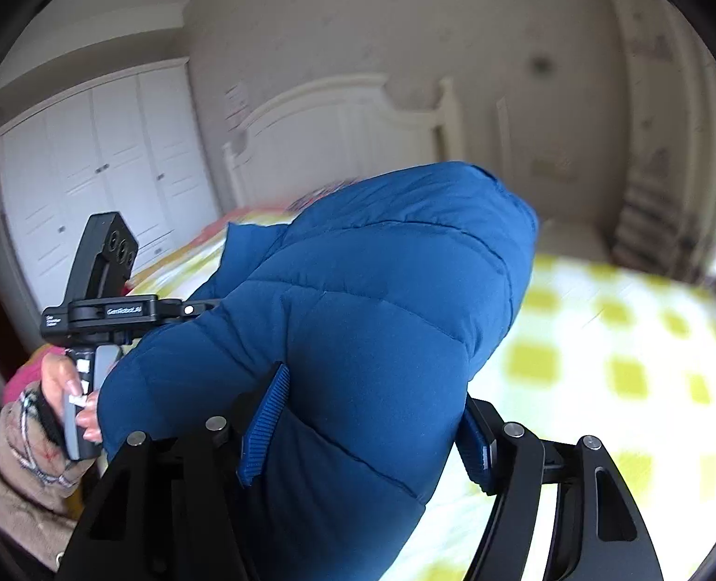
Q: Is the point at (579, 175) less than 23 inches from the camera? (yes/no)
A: No
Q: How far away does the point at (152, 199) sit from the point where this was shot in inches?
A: Its depth is about 59.0 inches.
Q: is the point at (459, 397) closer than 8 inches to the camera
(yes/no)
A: Yes
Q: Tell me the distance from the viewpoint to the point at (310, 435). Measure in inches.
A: Looks like 3.7 inches.
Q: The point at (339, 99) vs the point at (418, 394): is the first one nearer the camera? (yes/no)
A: No
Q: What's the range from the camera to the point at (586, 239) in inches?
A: That's 28.5 inches.
